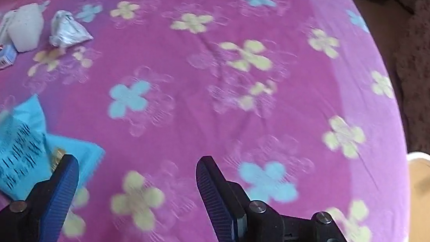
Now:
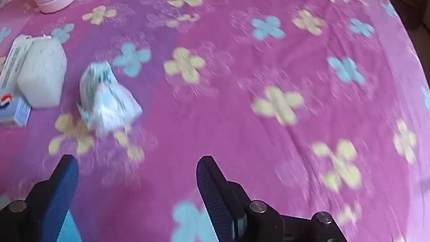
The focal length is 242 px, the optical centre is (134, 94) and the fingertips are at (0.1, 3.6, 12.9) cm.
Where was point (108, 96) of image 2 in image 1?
[67, 25]
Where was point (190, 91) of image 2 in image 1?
[126, 23]
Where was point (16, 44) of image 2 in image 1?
[6, 16]
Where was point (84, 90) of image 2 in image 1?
[52, 27]
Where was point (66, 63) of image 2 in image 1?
[43, 22]
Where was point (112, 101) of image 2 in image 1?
[70, 28]
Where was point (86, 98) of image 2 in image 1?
[54, 32]
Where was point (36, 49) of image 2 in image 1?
[21, 10]
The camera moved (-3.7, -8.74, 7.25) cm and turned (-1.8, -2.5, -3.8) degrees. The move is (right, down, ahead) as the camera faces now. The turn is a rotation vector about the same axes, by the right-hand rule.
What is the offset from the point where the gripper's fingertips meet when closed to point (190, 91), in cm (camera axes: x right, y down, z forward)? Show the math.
In image 1: (126, 23)
Lens distortion: small
Without the rotation = (126, 23) rotated by (1.8, 2.5, 3.8) degrees = (142, 15)
Disparity in y = 15 − 91 = -76 px
Pixels from centre = 15 − 94 = -79 px
Depth = (focal length × move down − pixels from centre × move ahead) / disparity = (242 × (-8.74) − (-79) × 7.25) / (-76) = (-2115.08 − (-572.75)) / (-76) = -1542.33 / (-76) = 20.3 cm
Right of the camera = (x − centre x) × depth / focal length = (190 − 134) × 20.3 / 242 = 4.7 cm
Down from the camera = (y − centre y) × depth / focal length = (91 − 94) × 20.3 / 242 = -0.3 cm
Offset = (right, down, depth) − fingertips = (4.7, -0.3, 20.3) − (0.1, 3.6, 12.9) = (4.6, -3.9, 7.4) cm
Is that point where the fingertips would close? no
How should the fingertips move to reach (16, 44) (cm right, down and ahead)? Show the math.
In image 1: (6, 16)
Lens distortion: too large to triangulate
Depth by eye ≈ 26.5 cm
Right of the camera ≈ -14.4 cm
Down from the camera ≈ -6.1 cm
Offset = (right, down, depth) − fingertips = (-14.4, -6.1, 26.5) − (0.1, 3.6, 12.9) = (-14.5, -9.7, 13.6) cm
Is that point where the fingertips would close? no
